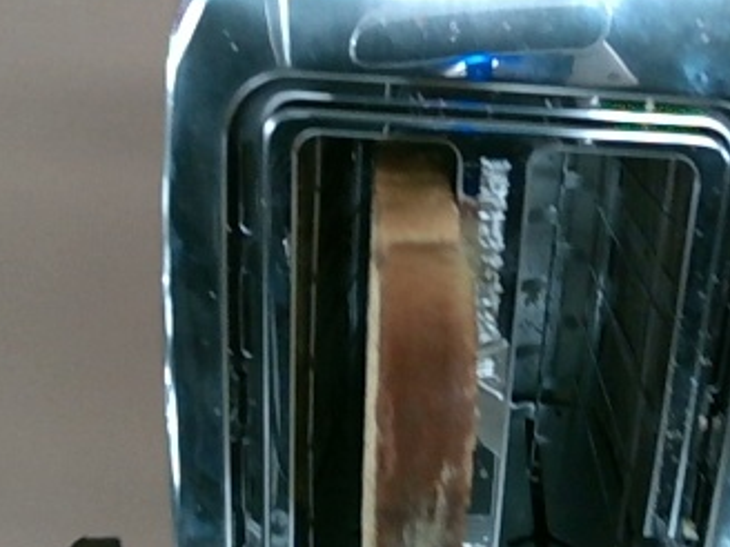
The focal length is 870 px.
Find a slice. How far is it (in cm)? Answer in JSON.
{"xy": [419, 408], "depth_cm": 15.5}
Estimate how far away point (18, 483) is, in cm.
43.1
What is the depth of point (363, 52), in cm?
18.1
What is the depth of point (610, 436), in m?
0.24
